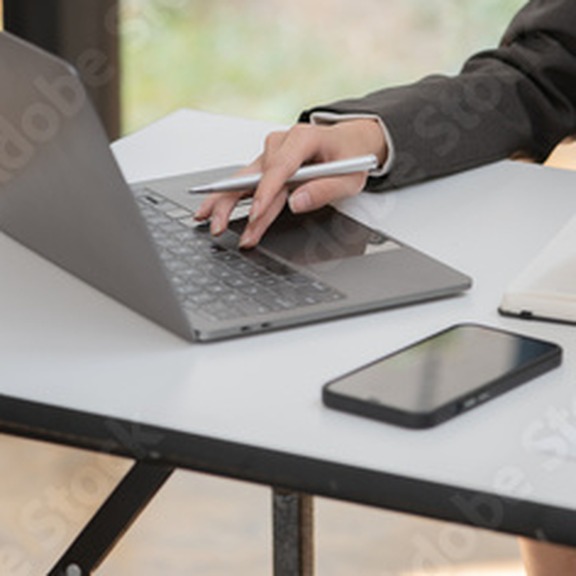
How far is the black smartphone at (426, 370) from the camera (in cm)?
183.1
